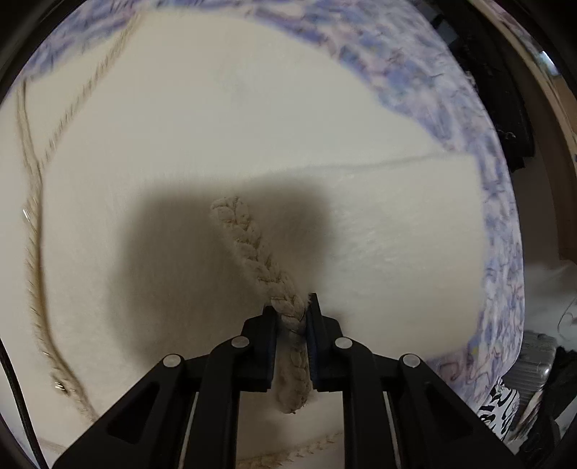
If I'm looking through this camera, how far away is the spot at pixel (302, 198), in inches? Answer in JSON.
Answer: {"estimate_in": 5.0}
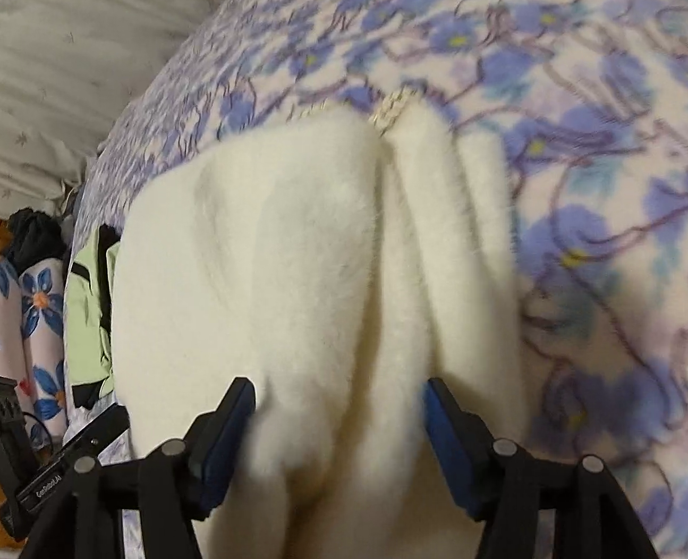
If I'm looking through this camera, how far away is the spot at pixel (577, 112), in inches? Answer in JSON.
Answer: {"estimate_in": 5.5}
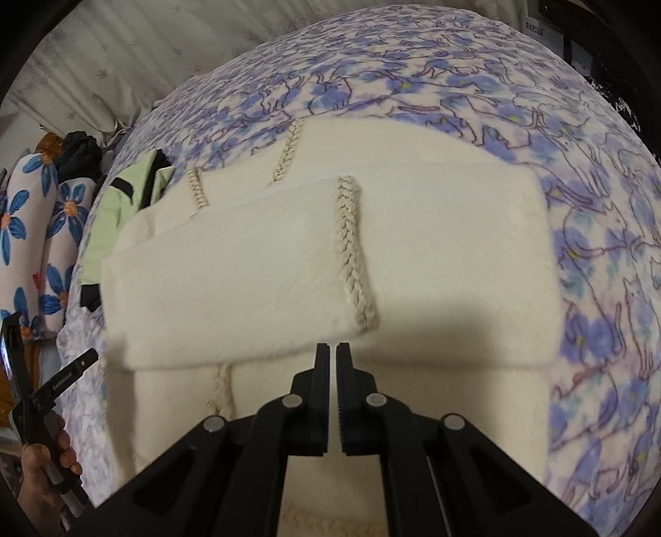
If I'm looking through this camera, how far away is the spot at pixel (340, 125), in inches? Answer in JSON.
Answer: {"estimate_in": 9.7}
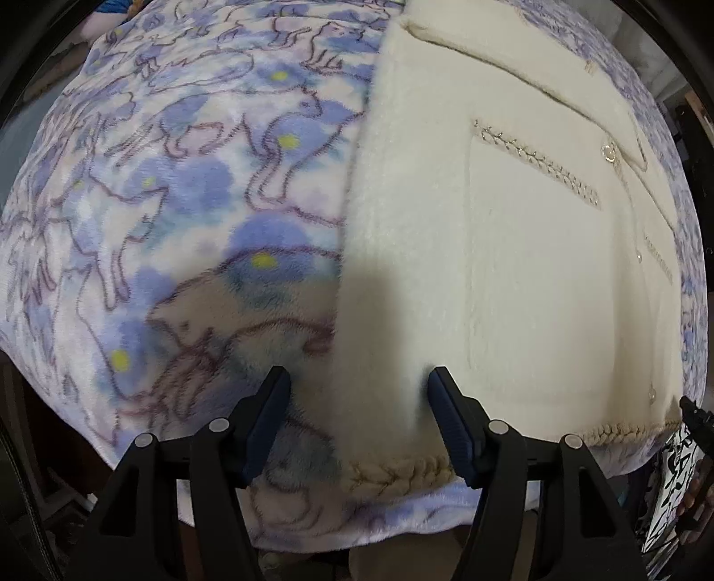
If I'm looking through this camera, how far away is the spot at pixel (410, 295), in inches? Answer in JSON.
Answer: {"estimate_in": 5.8}
